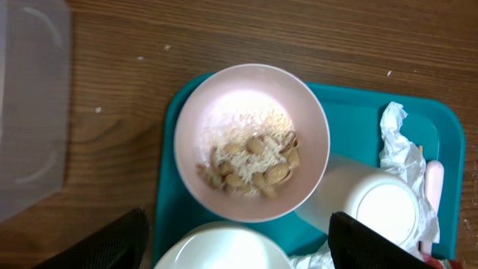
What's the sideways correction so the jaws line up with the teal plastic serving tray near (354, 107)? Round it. 0.12 metres to the right
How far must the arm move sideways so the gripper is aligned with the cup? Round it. 0.08 metres to the right
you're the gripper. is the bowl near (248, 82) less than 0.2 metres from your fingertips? yes
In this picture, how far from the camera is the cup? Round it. 0.16 metres
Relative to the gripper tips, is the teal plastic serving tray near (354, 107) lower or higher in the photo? higher
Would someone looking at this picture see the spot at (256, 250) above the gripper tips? no
